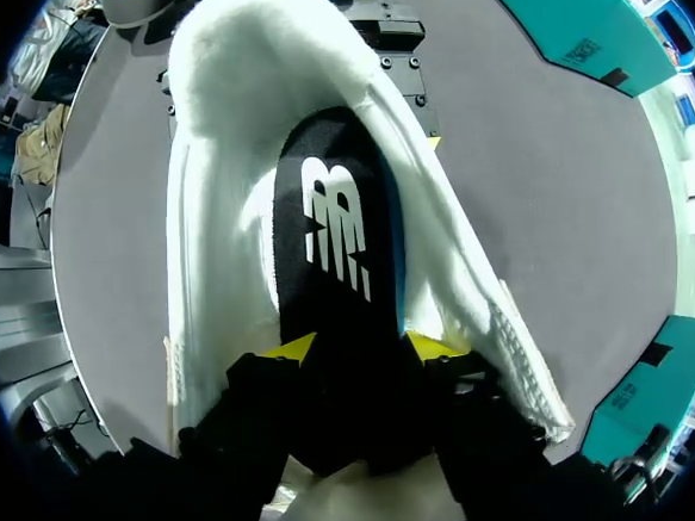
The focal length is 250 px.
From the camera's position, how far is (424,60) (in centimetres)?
13.9

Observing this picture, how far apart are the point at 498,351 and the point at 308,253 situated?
0.082 m

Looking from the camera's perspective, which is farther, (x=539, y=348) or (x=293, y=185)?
(x=539, y=348)

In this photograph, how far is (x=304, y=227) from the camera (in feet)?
0.349

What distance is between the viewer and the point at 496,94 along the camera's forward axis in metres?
0.139

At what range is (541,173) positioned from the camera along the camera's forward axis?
141 millimetres

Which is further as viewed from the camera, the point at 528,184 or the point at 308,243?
the point at 528,184

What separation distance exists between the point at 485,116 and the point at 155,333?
0.965 feet

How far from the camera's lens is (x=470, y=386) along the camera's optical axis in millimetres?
64

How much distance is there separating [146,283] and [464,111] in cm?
26.3

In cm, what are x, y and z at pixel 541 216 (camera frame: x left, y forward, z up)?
(-14.0, 14.2, 3.0)

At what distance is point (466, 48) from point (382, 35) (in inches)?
5.17

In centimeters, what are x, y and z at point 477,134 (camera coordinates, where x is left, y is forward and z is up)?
(-8.8, 14.1, 8.6)

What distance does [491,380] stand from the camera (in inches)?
2.53

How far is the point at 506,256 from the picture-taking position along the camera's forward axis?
5.62 inches

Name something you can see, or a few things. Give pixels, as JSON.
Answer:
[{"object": "insole", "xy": [334, 233]}]

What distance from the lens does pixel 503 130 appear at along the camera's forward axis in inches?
5.52
